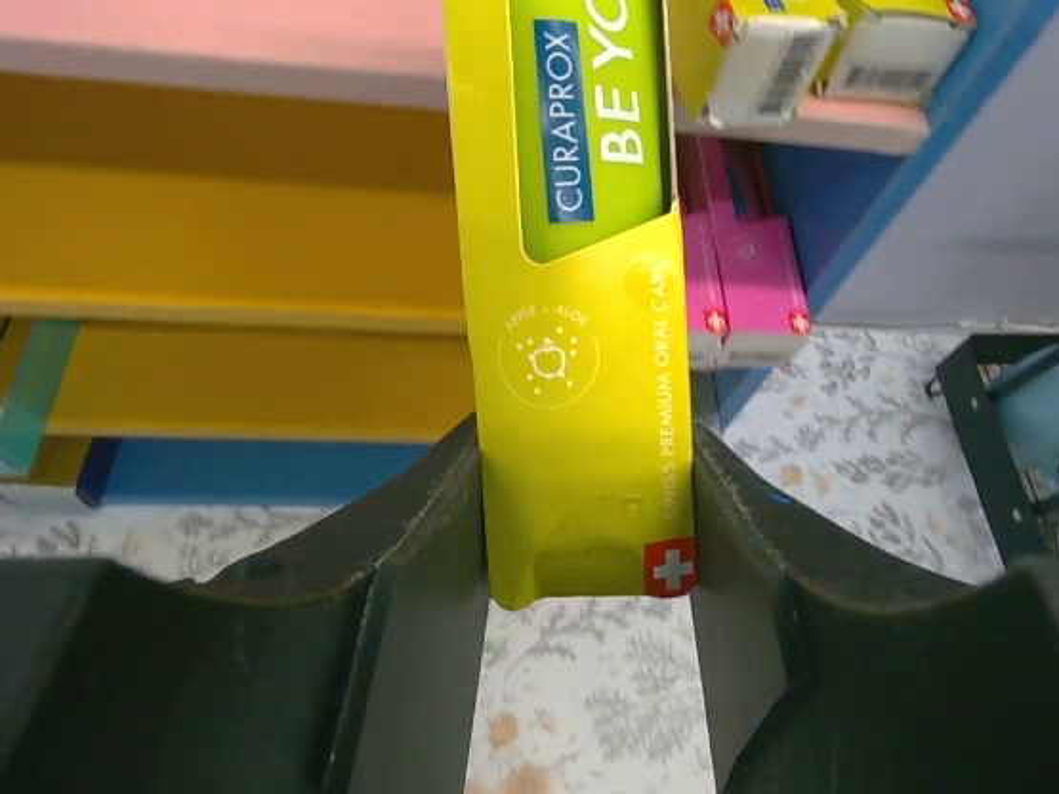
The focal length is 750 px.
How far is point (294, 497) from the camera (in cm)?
53.3
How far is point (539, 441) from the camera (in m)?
0.119
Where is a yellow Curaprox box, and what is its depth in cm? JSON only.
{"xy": [569, 231], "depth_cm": 11.5}
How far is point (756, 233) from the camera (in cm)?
33.1
